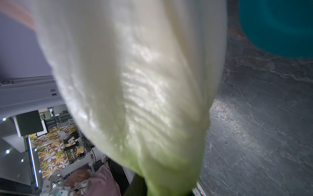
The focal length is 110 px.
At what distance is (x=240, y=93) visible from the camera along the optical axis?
0.171 metres

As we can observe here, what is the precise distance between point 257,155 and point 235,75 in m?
0.123

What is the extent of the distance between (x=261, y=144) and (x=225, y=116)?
0.058 metres

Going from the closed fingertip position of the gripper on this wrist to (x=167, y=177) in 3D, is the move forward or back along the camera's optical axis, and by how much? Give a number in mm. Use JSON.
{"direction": "back", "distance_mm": 32}

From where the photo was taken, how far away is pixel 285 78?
13.5 cm

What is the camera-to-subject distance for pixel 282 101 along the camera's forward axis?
141mm

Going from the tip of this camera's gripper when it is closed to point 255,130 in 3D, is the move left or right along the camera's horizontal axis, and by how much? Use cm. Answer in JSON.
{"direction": "right", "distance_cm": 15.0}

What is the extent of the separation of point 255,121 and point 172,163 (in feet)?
0.563

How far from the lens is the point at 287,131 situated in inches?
5.65

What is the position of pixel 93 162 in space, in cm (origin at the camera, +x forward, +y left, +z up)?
(87.5, 50.6, -49.8)

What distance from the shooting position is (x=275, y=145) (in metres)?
0.155

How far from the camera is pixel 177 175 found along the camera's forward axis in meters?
0.064

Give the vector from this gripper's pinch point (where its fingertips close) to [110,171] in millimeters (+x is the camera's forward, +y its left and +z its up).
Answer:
(739, 355, -491)

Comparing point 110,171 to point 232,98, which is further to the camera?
point 110,171

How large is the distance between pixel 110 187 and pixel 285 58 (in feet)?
3.271

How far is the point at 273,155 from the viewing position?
0.159 metres

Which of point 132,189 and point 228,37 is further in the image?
point 228,37

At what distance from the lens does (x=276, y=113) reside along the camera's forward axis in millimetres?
147

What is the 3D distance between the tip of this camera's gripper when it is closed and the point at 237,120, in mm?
160

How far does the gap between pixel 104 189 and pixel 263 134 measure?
36.21 inches

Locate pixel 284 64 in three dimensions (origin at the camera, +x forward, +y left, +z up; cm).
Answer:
(13.3, -15.4, 3.4)

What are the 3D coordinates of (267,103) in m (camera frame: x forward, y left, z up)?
(0.152, -0.152, -0.011)

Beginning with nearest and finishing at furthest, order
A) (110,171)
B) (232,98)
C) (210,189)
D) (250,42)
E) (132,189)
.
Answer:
(132,189) → (250,42) → (232,98) → (210,189) → (110,171)

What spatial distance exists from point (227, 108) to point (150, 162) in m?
0.177

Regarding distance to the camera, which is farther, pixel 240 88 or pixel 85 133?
pixel 240 88

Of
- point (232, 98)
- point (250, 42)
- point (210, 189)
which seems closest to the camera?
point (250, 42)

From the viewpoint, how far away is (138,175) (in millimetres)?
66
